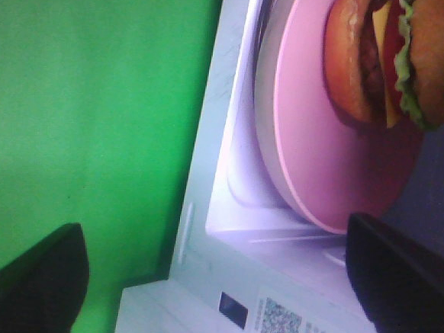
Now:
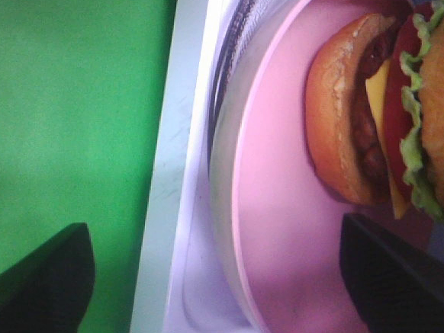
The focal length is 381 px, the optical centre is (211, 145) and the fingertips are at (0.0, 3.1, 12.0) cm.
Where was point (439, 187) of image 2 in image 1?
[421, 94]
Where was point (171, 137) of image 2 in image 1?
[224, 53]
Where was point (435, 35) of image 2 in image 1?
out of view
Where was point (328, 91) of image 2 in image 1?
[344, 24]
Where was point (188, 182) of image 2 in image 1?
[237, 84]
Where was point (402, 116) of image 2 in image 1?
[397, 40]
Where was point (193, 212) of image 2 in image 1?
[239, 108]
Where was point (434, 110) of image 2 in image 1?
[420, 32]
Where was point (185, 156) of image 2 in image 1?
[236, 65]
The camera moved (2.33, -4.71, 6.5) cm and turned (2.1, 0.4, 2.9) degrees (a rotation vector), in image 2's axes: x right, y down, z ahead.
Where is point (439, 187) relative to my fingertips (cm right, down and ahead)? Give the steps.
Match in image 1: (421, 94)
Lens distortion: small
Corrected for the turn = (421, 94) rotated by (-2.1, -0.4, -2.9) degrees = (414, 98)
Disparity in y = 98 - 187 = -89 px
Pixels from centre = 98 - 145 = -47 px
Depth = (focal length · move down - pixels from centre · move ahead) / disparity = (381 · (-4.71) - (-47) · 6.5) / (-89) = (-1794.51 - (-305.5)) / (-89) = -1489.01 / (-89) = 16.7 cm
Right of the camera = (x - centre x) · depth / focal length = (439 - 211) · 16.7 / 381 = 10.0 cm
Down from the camera = (y - centre y) · depth / focal length = (187 - 145) · 16.7 / 381 = 1.8 cm
From the fingertips = (right, down, depth) - fingertips = (10.0, 1.8, 16.7) - (0.0, 3.1, 12.0) = (10.0, -1.3, 4.7) cm
Is that point where the fingertips would close? no
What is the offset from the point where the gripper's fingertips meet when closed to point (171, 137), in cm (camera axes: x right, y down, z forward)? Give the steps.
Match in image 1: (224, 53)
Lens distortion: small
Corrected for the turn = (224, 53) rotated by (-2.1, -0.4, -2.9) degrees = (217, 67)
Disparity in y = 67 - 137 = -70 px
Pixels from centre = 67 - 145 = -78 px
Depth = (focal length · move down - pixels from centre · move ahead) / disparity = (381 · (-4.71) - (-78) · 6.5) / (-70) = (-1794.51 - (-507)) / (-70) = -1287.51 / (-70) = 18.4 cm
Right of the camera = (x - centre x) · depth / focal length = (171 - 211) · 18.4 / 381 = -1.9 cm
Down from the camera = (y - centre y) · depth / focal length = (137 - 145) · 18.4 / 381 = -0.4 cm
From the fingertips = (right, down, depth) - fingertips = (-1.9, -0.4, 18.4) - (0.0, 3.1, 12.0) = (-1.9, -3.5, 6.4) cm
Is that point where the fingertips would close? no
